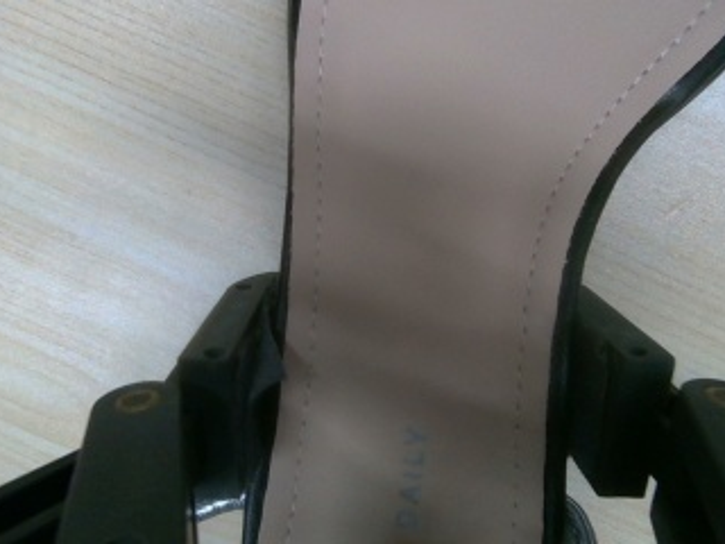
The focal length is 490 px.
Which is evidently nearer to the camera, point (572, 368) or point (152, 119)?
point (572, 368)

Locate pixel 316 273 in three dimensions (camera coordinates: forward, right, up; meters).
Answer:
(0.083, -0.008, 0.000)

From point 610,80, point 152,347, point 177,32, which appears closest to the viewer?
point 610,80

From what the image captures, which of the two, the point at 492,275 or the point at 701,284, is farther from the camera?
the point at 701,284

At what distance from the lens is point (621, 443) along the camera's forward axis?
2.83 inches

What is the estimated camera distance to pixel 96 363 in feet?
0.420

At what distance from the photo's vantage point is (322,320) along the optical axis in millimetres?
83

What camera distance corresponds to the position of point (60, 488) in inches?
2.49

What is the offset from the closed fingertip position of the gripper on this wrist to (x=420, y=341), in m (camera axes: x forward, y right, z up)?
(-0.031, 0.002, -0.005)

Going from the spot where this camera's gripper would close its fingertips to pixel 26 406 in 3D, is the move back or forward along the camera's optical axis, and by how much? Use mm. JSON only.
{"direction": "forward", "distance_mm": 22}

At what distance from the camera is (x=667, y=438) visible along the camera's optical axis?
0.068 m

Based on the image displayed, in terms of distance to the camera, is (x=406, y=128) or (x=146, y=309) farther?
(x=146, y=309)

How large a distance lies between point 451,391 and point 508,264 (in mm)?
23

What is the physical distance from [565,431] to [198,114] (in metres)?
0.096

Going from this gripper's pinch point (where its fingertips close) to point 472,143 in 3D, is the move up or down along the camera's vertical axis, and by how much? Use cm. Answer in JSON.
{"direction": "up", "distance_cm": 2.7}

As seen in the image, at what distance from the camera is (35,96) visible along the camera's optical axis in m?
0.111

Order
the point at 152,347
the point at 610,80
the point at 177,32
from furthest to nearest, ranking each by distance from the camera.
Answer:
the point at 152,347, the point at 177,32, the point at 610,80

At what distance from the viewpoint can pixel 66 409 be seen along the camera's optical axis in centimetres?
13.3

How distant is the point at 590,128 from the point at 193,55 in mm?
81

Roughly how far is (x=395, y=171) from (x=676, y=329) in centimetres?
7.4

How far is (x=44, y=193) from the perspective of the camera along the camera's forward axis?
0.117 meters

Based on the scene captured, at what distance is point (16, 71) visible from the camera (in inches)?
4.34

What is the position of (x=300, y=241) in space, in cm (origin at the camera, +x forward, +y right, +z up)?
(8.3, -1.1, 0.5)

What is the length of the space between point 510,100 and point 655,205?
4.6 cm

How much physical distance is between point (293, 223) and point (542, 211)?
41mm

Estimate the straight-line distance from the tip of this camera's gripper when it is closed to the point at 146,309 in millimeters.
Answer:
62

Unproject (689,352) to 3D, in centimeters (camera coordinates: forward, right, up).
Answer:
(10.8, 7.2, -1.8)
